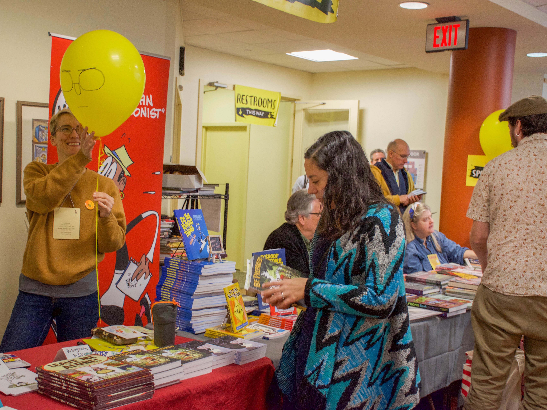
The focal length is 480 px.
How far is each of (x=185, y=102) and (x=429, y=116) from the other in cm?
330

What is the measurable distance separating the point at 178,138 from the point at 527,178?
4.27 metres

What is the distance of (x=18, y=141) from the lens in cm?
301

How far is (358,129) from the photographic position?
281 inches

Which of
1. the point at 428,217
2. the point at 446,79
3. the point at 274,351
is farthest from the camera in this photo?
the point at 446,79

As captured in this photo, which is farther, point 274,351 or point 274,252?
point 274,252

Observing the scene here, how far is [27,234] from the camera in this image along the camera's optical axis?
313 centimetres

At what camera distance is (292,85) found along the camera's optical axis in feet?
23.9

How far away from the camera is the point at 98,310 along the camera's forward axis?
6.98 feet

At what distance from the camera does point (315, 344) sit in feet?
4.56

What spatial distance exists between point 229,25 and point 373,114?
280cm

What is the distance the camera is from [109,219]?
199 centimetres

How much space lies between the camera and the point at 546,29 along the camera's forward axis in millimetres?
4347

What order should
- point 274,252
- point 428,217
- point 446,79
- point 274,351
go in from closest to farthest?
point 274,351, point 274,252, point 428,217, point 446,79

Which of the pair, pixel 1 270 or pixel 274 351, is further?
pixel 1 270

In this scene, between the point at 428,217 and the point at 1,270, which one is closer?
the point at 1,270

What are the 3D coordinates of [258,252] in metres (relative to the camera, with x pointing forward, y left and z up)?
(2.35, 0.08, -0.24)

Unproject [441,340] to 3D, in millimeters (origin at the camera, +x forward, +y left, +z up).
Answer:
(2490, -867, -705)

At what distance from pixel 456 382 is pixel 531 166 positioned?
4.58 ft

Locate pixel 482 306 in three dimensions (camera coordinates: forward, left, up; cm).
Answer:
(220, -96, -46)

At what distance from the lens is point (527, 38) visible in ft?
15.1

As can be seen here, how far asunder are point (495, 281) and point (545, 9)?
3249 millimetres

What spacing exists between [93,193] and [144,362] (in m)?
0.74
